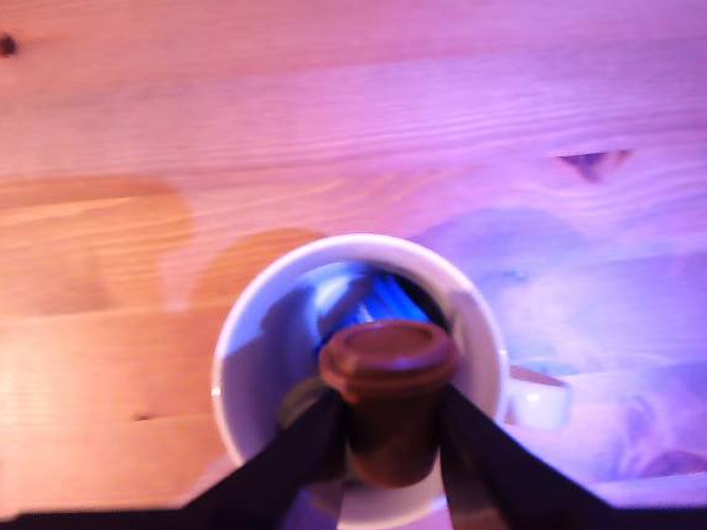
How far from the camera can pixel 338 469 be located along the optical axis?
0.109 metres

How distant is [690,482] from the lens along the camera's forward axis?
8.97 inches

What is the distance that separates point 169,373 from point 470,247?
13.8 cm

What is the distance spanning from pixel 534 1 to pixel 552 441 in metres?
0.187

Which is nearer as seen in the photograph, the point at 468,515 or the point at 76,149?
the point at 468,515

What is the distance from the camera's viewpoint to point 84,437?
234 millimetres

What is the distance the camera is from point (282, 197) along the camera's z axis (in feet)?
0.776

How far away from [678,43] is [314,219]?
17.2 cm

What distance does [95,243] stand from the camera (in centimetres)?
23.8

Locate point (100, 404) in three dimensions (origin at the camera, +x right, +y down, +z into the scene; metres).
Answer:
(-0.106, 0.059, 0.234)

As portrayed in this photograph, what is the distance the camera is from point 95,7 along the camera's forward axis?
24.2 centimetres

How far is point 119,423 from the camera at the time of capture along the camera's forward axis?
0.234 metres

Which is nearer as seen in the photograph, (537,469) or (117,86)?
(537,469)

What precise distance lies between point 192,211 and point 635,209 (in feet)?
0.618

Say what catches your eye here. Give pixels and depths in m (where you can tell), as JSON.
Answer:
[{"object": "brown coffee capsule", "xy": [388, 385], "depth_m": 0.106}, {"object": "blue capsule", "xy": [376, 302]}]

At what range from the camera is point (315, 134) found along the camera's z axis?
0.237m

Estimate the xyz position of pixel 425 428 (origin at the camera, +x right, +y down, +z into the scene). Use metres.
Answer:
(0.015, 0.033, 0.111)

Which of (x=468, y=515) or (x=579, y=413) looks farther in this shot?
(x=579, y=413)
